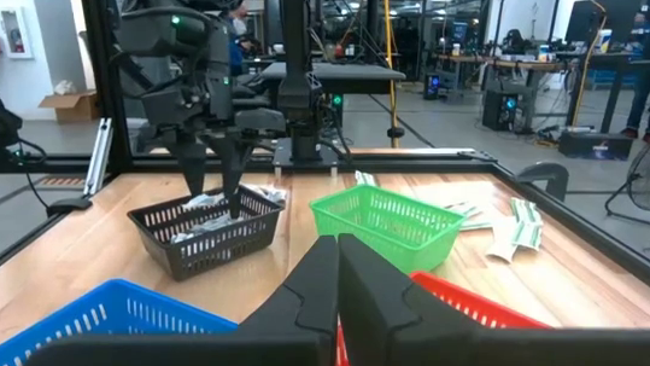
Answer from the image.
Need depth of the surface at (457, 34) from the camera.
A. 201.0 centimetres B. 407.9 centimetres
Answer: B
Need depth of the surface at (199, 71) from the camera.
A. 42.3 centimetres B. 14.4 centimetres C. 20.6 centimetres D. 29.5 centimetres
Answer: A
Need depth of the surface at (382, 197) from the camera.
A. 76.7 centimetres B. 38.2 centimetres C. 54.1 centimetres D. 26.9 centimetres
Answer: C
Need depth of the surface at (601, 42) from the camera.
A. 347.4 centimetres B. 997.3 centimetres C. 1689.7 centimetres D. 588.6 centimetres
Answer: A
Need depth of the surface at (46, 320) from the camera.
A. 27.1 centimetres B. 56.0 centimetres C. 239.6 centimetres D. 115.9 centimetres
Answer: A
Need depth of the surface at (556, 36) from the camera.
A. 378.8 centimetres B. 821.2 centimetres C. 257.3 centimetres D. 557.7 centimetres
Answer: A
